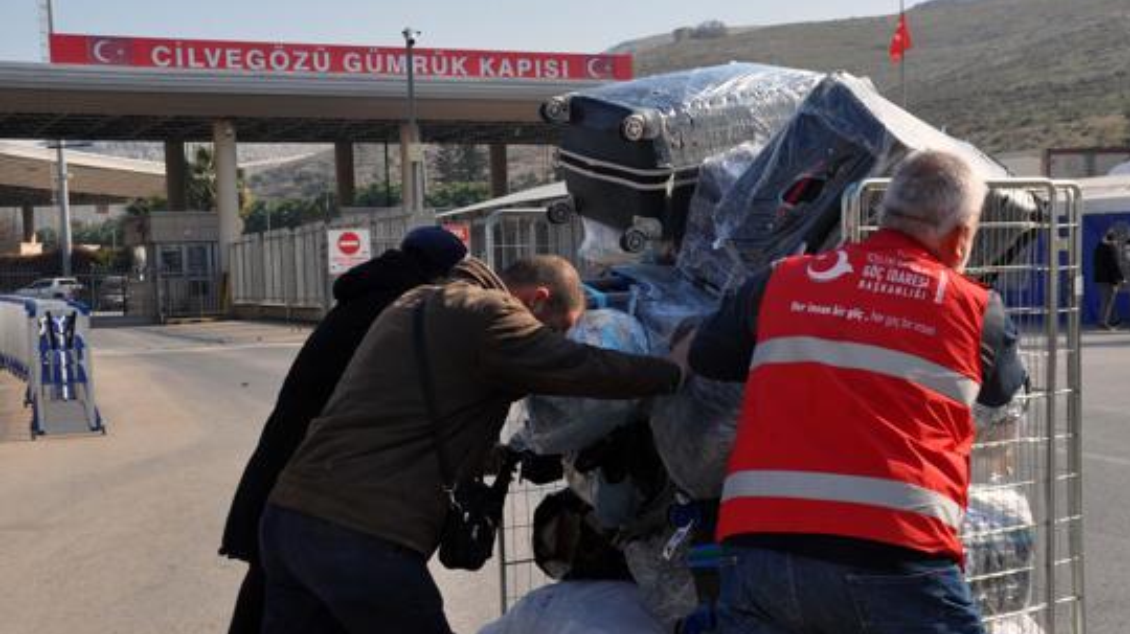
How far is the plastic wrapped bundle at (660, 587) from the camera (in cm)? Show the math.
Edges: (635, 539), (675, 626)
Physical size ≈ 26.6 cm
Size in the image = √((675 - 635)² + (626 - 539)²) = 96 px
Focal length ≈ 1360 px
Depth = focal length · physical size / size in the image = 1360 · 26.6 / 96 = 376.8 cm
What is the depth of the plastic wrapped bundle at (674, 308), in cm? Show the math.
Edges: (625, 303), (718, 302)
Physical size ≈ 25.9 cm
Size in the image = √((718 - 625)² + (303 - 302)²) = 93 px
Depth = focal length · physical size / size in the image = 1360 · 25.9 / 93 = 378.8 cm
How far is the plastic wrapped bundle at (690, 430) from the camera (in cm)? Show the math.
Edges: (695, 377), (695, 499)
Physical size ≈ 30.9 cm
Size in the image = 499 - 377 = 122 px
Depth = focal length · physical size / size in the image = 1360 · 30.9 / 122 = 344.5 cm
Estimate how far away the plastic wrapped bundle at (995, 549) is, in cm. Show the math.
Edges: (998, 485), (998, 614)
Physical size ≈ 33.1 cm
Size in the image = 614 - 485 = 129 px
Depth = focal length · physical size / size in the image = 1360 · 33.1 / 129 = 349.0 cm
